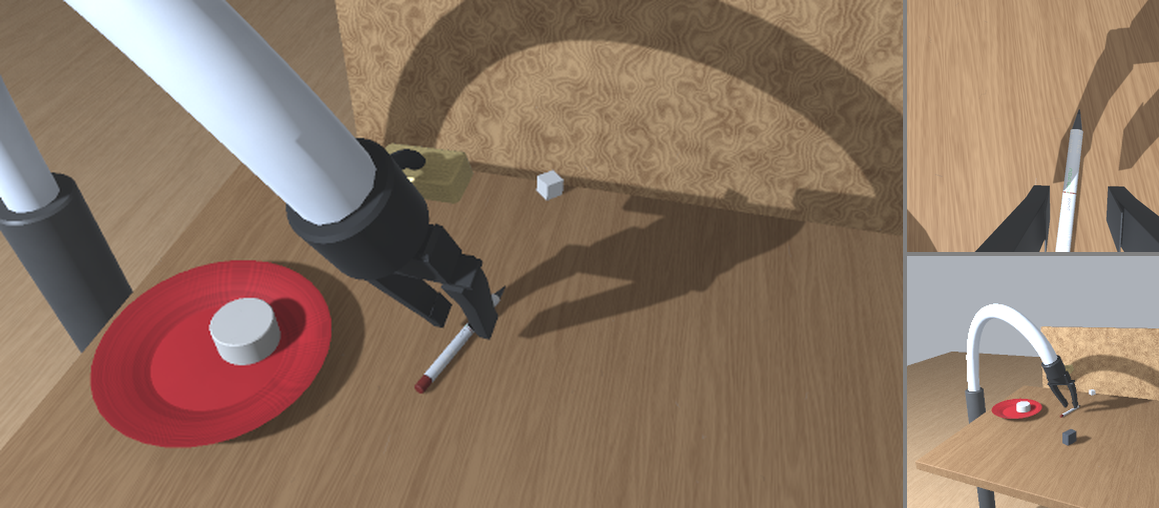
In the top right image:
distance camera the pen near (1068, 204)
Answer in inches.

5.5in.

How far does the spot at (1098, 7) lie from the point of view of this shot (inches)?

7.8in.

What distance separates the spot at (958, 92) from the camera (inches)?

6.7in.

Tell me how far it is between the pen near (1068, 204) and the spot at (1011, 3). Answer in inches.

7.0in.

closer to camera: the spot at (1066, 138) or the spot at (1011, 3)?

The spot at (1066, 138).

